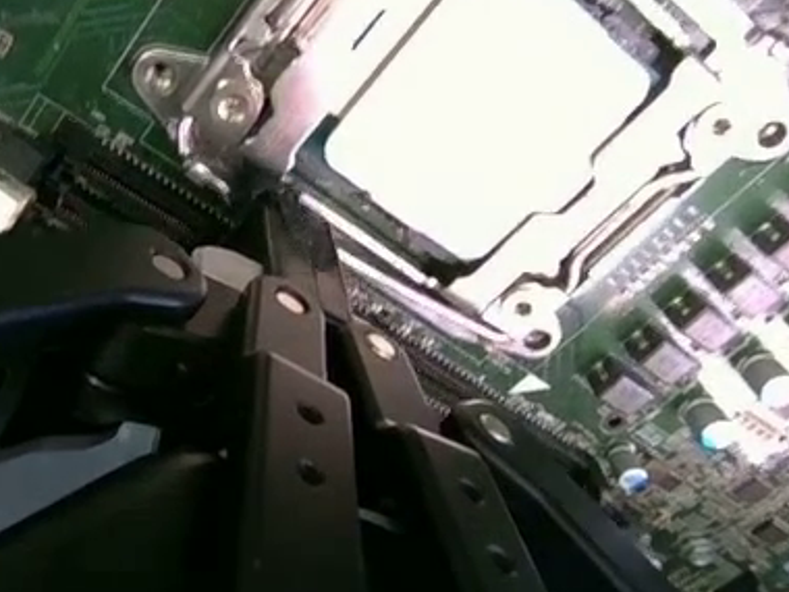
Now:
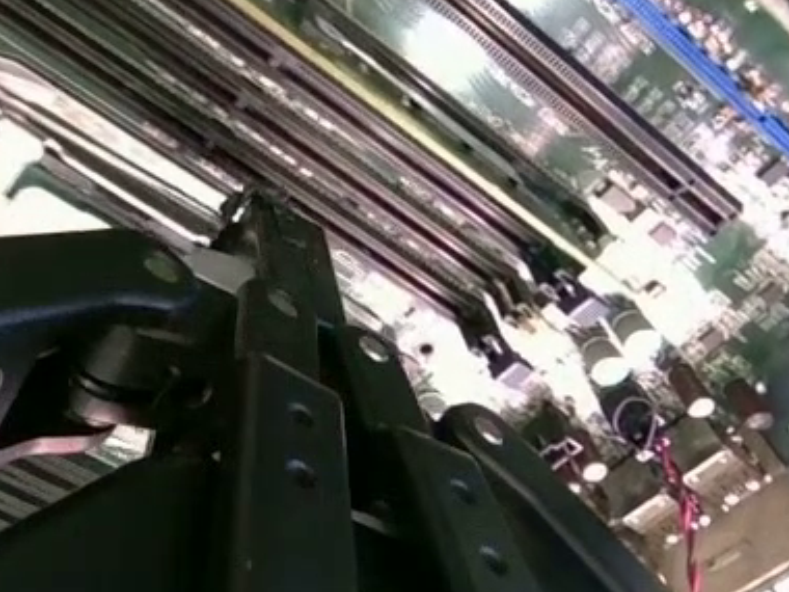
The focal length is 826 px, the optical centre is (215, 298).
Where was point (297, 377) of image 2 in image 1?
on the gripper
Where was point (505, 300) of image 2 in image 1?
out of view
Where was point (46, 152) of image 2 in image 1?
out of view
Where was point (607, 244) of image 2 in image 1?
out of view
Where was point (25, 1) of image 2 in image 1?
out of view
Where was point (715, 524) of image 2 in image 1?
out of view
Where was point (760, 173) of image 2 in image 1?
out of view
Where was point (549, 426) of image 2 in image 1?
out of view
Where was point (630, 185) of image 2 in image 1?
out of view
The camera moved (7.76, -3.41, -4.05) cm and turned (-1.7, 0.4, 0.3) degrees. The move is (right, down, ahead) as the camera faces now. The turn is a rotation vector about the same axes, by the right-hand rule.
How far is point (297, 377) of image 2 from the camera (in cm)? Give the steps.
In image 1: it moves with the camera, so can't triangulate
Depth ≈ 10.2 cm
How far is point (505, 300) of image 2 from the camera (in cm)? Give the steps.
In image 1: out of view, so can't triangulate
Depth ≈ 17.7 cm
